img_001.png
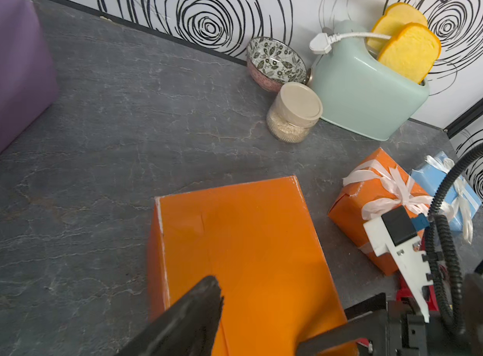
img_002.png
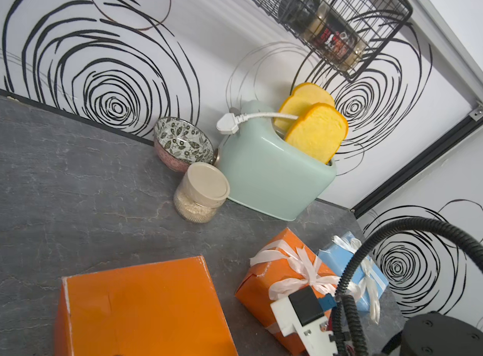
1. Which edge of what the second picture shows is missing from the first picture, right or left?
right
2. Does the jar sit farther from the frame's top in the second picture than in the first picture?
yes
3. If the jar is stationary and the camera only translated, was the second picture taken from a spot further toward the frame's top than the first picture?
yes
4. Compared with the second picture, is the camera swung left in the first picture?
yes
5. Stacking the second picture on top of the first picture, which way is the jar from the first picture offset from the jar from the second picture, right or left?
right
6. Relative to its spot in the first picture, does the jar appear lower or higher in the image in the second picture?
lower
